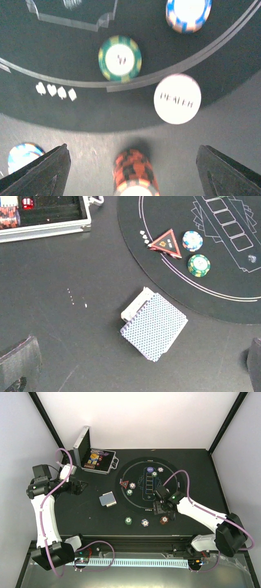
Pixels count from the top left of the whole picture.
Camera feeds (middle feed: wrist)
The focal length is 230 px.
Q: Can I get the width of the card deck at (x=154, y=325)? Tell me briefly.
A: Best guess: 89 millimetres.
